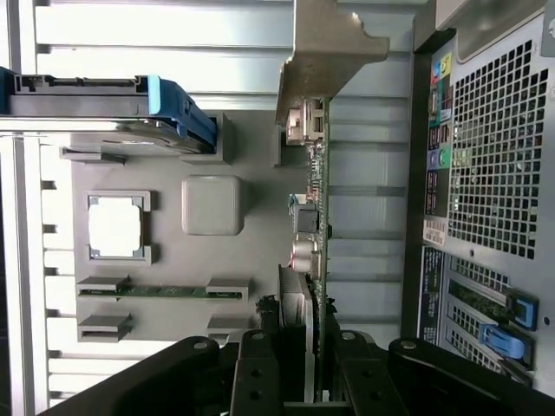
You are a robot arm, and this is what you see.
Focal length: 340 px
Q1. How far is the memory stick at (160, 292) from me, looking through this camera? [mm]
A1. 290 millimetres, roughly.

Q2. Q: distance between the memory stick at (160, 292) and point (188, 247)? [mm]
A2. Roughly 45 millimetres.

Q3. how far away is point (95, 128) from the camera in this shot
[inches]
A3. 6.2 inches, roughly.

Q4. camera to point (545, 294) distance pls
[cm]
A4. Maybe 15.9 centimetres.

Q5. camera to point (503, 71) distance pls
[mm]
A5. The depth is 194 millimetres.

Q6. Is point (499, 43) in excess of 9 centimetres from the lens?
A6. yes

